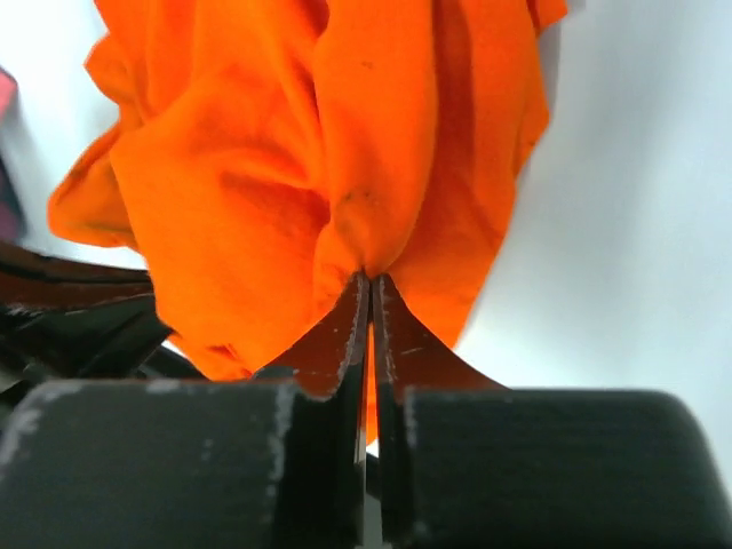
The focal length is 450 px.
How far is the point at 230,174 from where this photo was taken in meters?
0.188

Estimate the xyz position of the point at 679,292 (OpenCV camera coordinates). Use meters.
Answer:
(0.106, 0.004, 0.151)

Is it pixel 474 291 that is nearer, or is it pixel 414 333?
pixel 414 333

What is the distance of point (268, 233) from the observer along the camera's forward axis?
190 millimetres

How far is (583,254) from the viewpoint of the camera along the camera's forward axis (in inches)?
6.48

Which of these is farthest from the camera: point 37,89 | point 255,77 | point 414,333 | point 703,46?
point 37,89

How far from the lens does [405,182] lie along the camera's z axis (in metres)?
0.158

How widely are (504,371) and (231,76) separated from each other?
0.169 metres

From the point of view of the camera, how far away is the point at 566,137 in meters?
0.158

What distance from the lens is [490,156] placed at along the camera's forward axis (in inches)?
6.56

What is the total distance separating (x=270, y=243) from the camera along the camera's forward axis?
0.191 metres

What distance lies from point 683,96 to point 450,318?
0.366ft

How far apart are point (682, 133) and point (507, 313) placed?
0.087 metres

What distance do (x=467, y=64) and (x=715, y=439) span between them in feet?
0.512

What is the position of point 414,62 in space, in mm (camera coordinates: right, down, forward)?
(16, -73, 151)

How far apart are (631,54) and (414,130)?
7.2 centimetres

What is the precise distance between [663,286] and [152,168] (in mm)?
203

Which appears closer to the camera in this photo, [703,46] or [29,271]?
[703,46]

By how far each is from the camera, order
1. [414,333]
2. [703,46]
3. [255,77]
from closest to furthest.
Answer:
[414,333] → [703,46] → [255,77]

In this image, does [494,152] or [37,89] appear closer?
[494,152]

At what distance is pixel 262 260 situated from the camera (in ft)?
0.636

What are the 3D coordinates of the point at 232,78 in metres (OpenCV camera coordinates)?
(-0.055, -0.083, 0.186)

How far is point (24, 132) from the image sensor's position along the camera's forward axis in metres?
0.393
